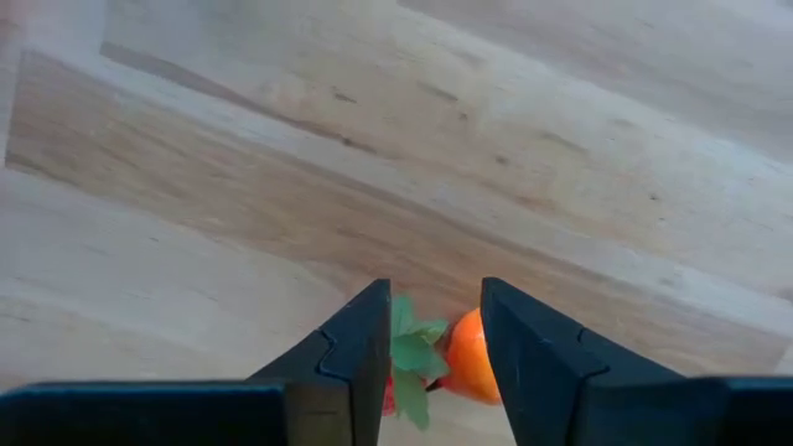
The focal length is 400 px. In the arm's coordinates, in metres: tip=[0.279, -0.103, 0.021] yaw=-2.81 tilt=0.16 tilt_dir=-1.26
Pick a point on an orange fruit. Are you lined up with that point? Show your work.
Orange fruit: at (468, 379)
Going straight down, the gripper lands at: (434, 257)
Offset right in the image: about 0.011 m
Offset up in the image: about -0.036 m
Image right, in the arm's axes = (cos(yaw), sin(yaw)) = (cos(-2.81), sin(-2.81)) = (-0.946, -0.326)
Image up, in the arm's axes = (-sin(yaw), cos(yaw)) = (0.326, -0.946)
Move = offset right * image right + offset up * image up = 0.011 * (-0.946, -0.326) + (-0.036) * (0.326, -0.946) = (-0.022, 0.030) m
New position = tip + move = (0.279, -0.103) + (-0.022, 0.030) = (0.257, -0.073) m
Length of the move = sqrt((-0.022)^2 + 0.030^2) = 0.037 m
Lined up (within 0.02 m)? 0.037 >= 0.02, so no
